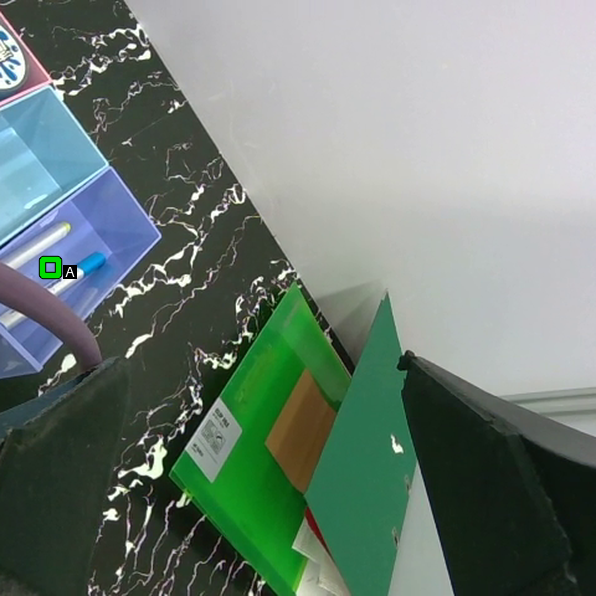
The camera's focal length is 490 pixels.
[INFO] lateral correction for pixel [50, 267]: Left 0.184 metres.
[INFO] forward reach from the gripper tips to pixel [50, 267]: 0.213 metres.
